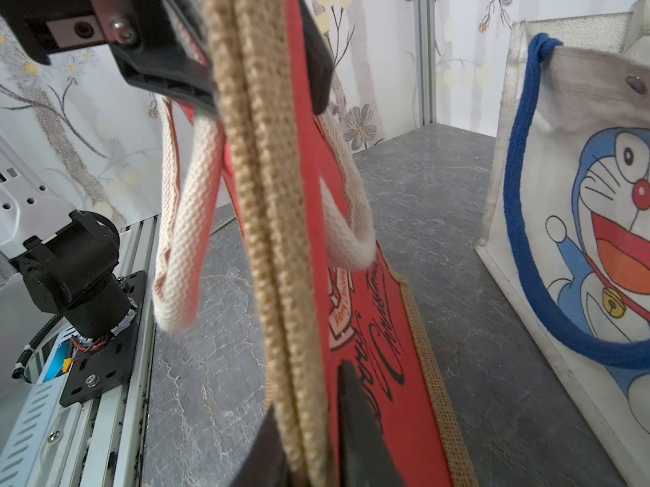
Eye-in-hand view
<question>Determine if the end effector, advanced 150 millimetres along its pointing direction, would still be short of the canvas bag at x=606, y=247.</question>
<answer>no</answer>
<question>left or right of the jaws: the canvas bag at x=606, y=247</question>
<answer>The canvas bag at x=606, y=247? right.</answer>
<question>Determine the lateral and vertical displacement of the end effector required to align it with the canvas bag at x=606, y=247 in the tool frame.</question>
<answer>It's 194 millimetres right and 22 millimetres down.</answer>
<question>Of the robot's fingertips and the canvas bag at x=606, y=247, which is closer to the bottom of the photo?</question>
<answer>The robot's fingertips are nearer the bottom of the photo than the canvas bag at x=606, y=247.</answer>
